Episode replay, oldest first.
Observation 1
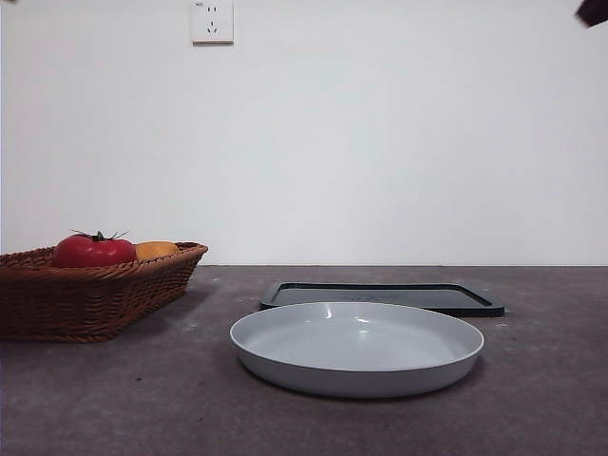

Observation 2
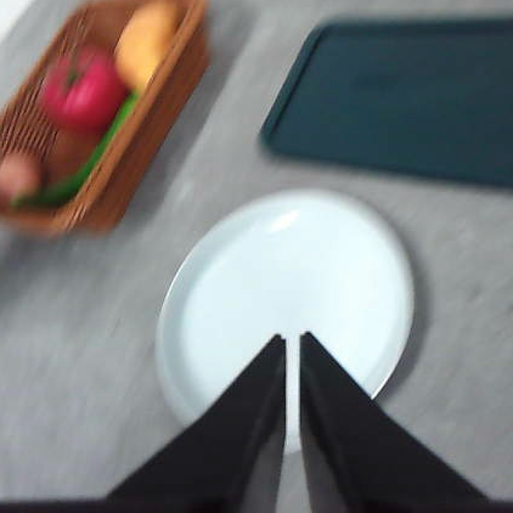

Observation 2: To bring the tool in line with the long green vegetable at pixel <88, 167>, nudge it left.
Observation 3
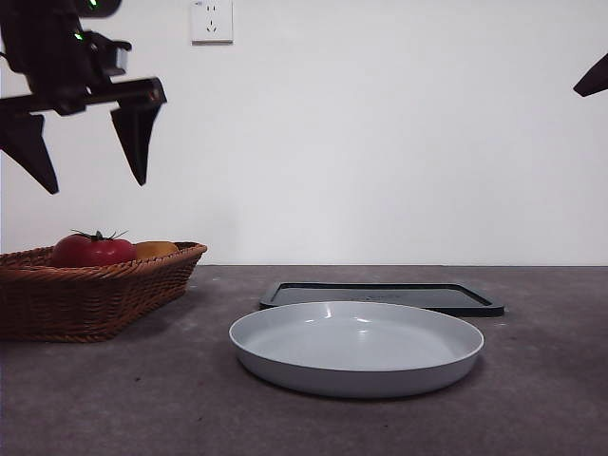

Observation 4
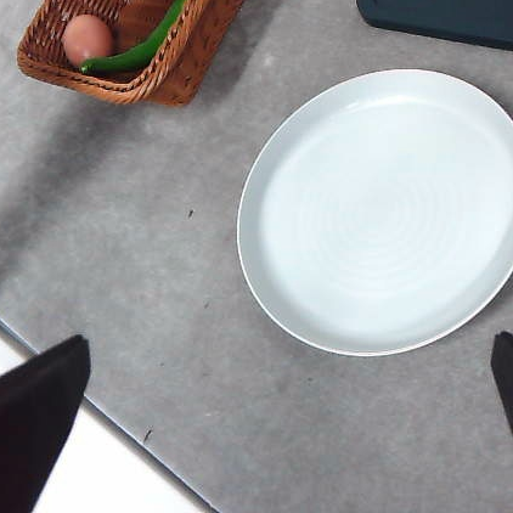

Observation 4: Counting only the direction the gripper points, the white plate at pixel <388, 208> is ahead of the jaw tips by 8.5 in.
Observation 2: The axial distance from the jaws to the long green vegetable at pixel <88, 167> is 15.0 in.
